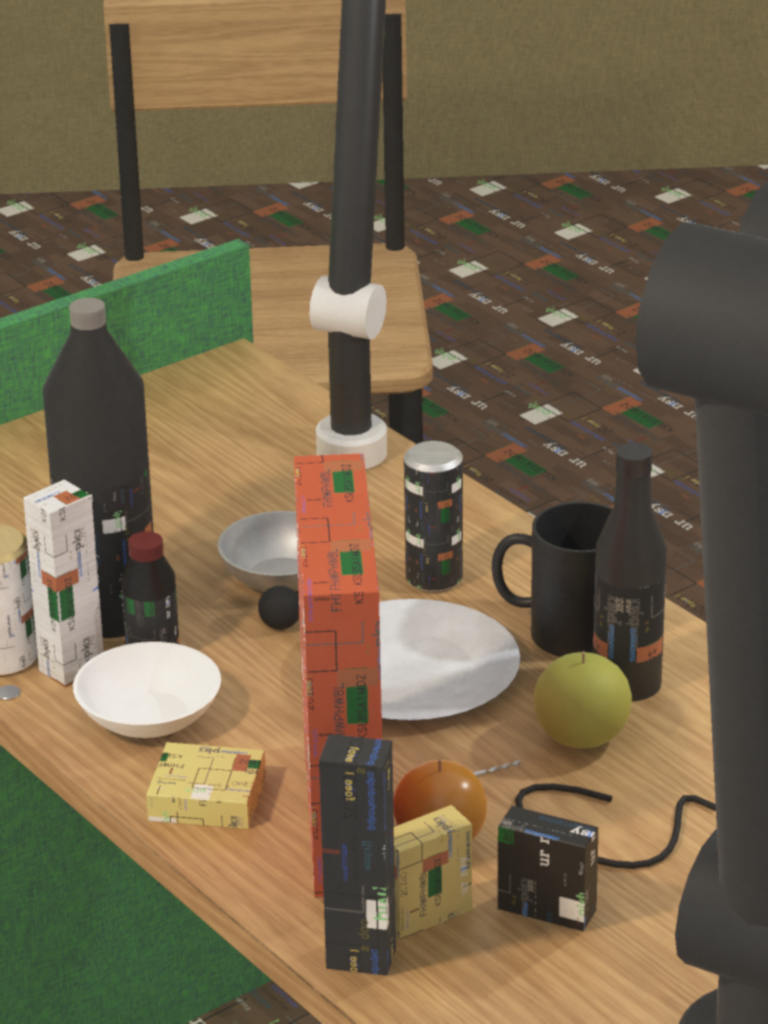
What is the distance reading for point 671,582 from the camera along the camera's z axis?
4346 mm

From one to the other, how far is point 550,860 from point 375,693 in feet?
0.62

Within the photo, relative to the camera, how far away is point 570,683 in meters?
2.43

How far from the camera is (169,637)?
2576 mm

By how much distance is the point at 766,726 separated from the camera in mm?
1875

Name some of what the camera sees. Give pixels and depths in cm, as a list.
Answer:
- box (358,853): 216.6 cm
- bottle (149,592): 254.4 cm

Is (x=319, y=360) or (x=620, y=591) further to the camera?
(x=319, y=360)

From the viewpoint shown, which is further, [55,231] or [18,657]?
[55,231]

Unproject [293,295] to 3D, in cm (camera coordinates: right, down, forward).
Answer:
(-12.8, -30.6, 415.5)

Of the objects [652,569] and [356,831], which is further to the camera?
[652,569]

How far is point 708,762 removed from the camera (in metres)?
2.45

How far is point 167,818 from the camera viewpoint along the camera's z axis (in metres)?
2.39

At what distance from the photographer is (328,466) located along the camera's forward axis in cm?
232.4

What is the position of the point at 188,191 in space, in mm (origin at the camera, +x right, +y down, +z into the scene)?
(-371, -609, 5574)

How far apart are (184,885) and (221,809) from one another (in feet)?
0.25

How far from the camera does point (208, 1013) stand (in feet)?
11.57

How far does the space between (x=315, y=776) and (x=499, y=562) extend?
1.378ft

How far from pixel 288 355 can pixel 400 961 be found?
185.3 centimetres
